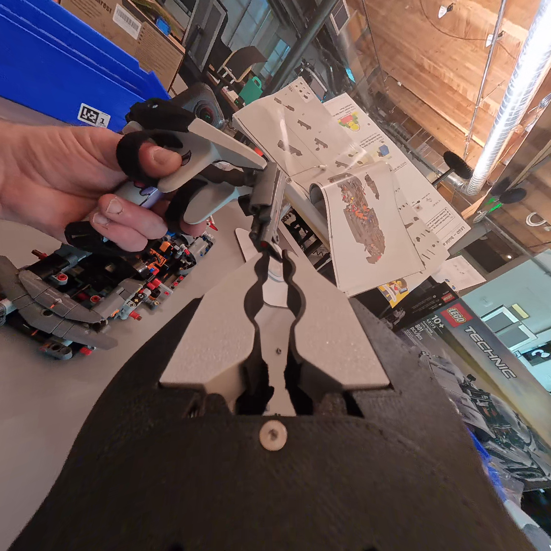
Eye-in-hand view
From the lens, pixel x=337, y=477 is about 44 mm away.
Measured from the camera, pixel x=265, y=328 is 408 mm away.
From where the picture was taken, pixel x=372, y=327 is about 82 mm away.
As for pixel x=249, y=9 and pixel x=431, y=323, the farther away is pixel x=249, y=9.
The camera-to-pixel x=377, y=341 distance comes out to 76 mm.
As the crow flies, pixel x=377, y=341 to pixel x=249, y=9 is 7541 mm.
